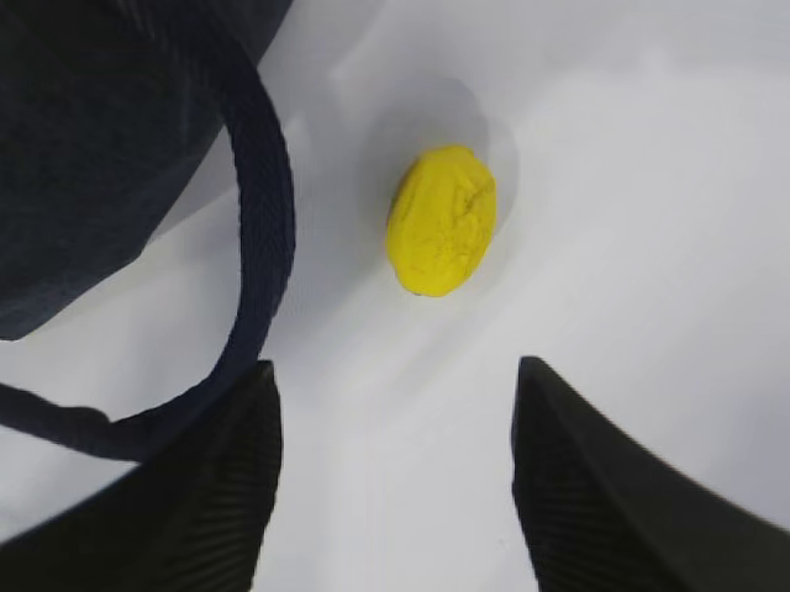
> Lateral offset direction of the bumpy yellow oval lemon located at (442, 238) relative to the TCP: left or right?
(A) left
(B) right
B
> How much farther forward along the gripper's pointing direction is the bumpy yellow oval lemon located at (442, 238) than the fingertips?
(A) 7.4 cm
(B) 10.8 cm
(C) 5.1 cm
(D) 15.8 cm
D
